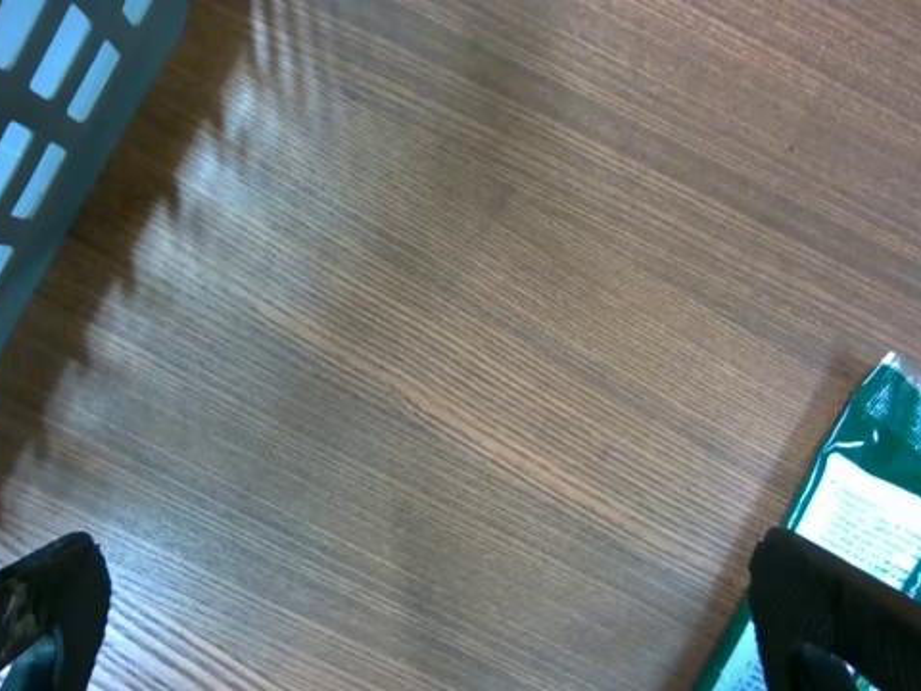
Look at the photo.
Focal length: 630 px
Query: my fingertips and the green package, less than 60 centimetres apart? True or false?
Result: true
